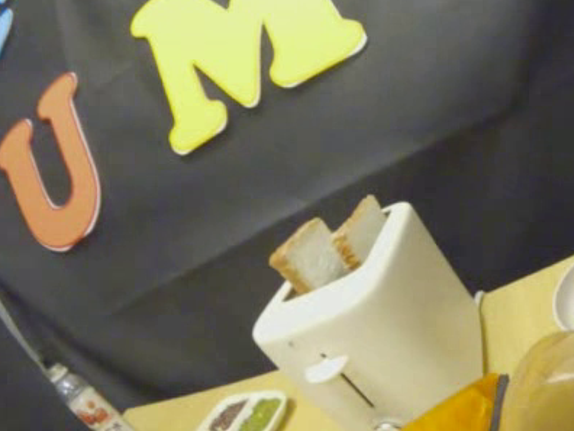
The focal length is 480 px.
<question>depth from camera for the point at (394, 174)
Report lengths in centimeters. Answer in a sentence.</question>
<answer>The depth of the point at (394, 174) is 61.0 centimeters.</answer>
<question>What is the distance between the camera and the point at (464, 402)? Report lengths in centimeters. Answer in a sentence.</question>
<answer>Measured from the camera, the point at (464, 402) is 11.9 centimeters away.</answer>
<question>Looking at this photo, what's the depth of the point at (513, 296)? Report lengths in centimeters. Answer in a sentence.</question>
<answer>The camera sees the point at (513, 296) at a depth of 44.9 centimeters.</answer>
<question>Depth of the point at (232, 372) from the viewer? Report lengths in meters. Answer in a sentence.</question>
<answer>The point at (232, 372) sits 0.797 meters from the camera.</answer>
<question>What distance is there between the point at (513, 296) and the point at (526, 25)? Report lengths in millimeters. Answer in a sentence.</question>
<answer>A straight line from the point at (513, 296) to the point at (526, 25) would be 384 millimeters long.</answer>
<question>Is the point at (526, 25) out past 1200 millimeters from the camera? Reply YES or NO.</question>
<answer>NO</answer>
